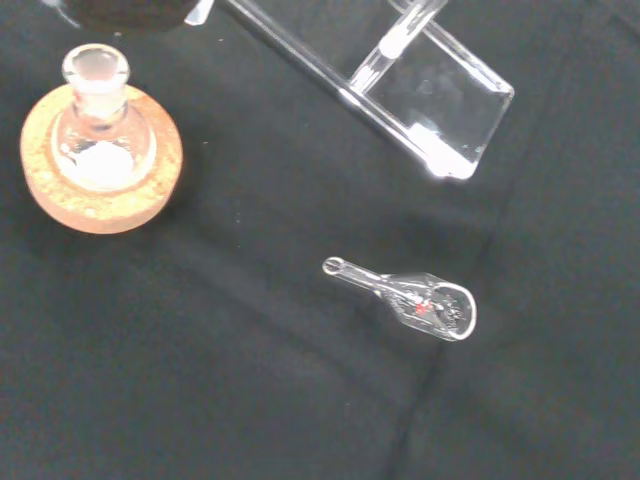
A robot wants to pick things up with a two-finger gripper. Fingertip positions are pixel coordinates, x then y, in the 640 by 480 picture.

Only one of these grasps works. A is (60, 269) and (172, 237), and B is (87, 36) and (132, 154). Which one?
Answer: B

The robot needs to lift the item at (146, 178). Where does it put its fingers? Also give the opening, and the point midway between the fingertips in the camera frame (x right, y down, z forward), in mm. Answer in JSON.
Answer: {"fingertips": [[21, 114], [167, 103]], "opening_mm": 65, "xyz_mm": [-104, -62, 285]}

